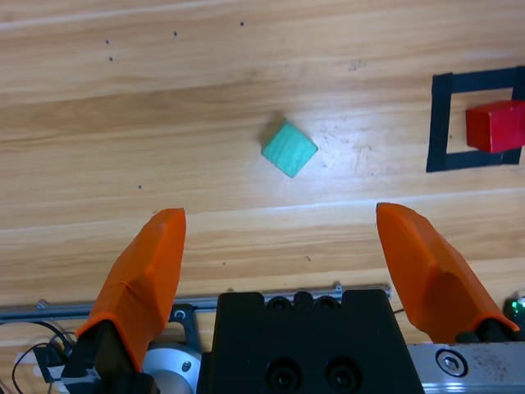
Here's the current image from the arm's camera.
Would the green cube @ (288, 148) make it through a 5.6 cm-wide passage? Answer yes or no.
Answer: yes
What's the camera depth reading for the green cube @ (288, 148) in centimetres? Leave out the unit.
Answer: 31.4
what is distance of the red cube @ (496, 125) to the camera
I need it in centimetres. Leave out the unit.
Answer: 30.2
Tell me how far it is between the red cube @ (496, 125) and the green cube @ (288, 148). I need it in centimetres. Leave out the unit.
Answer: 19.8
